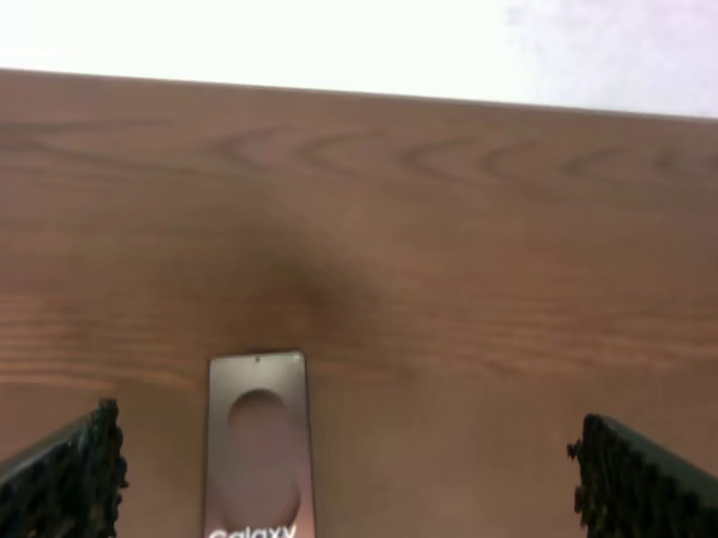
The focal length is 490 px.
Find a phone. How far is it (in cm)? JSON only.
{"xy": [258, 416], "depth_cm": 36.6}
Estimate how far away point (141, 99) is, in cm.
51.9
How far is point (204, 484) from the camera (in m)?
0.34
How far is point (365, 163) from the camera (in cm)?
52.3
